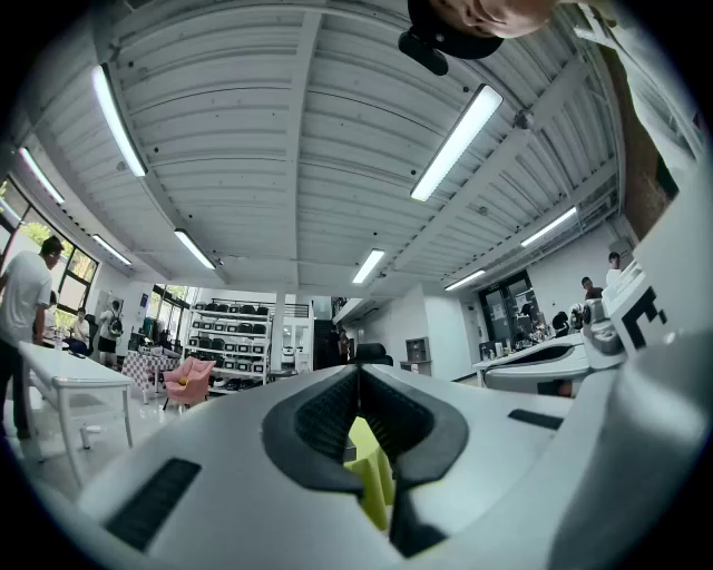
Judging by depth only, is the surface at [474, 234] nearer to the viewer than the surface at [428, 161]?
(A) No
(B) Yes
(A) No
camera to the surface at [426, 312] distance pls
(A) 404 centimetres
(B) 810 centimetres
(A) 404 centimetres
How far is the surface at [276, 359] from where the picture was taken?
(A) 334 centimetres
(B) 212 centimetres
(A) 334 centimetres
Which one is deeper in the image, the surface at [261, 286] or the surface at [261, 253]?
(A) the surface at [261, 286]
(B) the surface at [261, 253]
(A) the surface at [261, 286]
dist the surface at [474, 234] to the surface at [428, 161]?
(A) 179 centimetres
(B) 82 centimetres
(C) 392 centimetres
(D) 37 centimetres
(A) 179 centimetres
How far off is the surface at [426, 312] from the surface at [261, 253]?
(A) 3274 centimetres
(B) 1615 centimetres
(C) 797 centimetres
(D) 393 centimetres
(D) 393 centimetres
